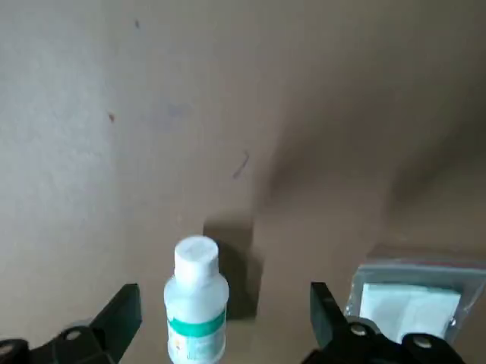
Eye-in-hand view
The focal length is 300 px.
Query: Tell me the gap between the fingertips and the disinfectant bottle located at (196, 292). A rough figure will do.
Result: 0.05 m.
